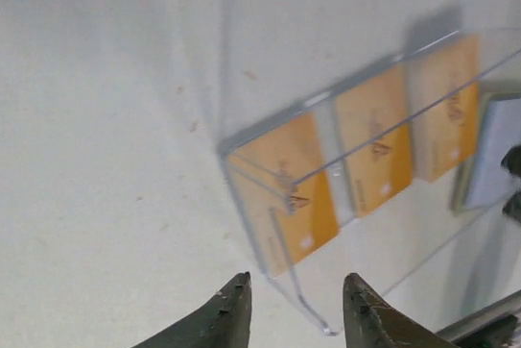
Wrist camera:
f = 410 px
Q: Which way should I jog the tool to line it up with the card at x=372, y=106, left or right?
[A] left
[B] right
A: B
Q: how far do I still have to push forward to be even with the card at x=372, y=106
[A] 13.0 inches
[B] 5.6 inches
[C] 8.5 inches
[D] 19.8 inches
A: B
